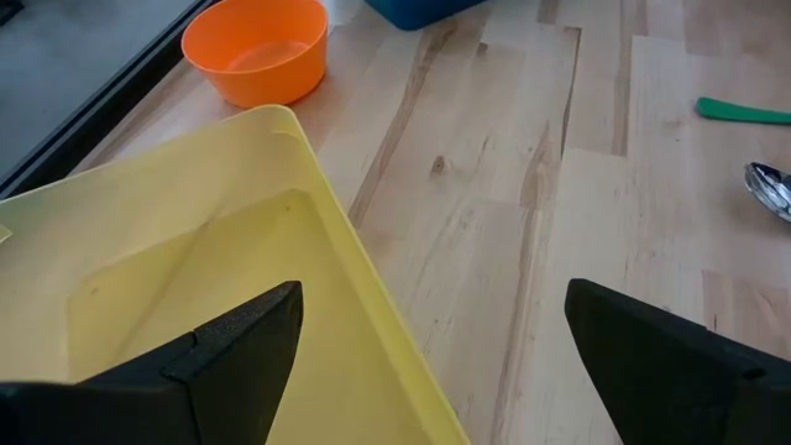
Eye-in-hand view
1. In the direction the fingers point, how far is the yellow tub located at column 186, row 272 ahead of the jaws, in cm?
13.5
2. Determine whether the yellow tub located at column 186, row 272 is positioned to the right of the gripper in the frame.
Nope
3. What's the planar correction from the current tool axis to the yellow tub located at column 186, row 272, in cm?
left: 14.8 and down: 6.1
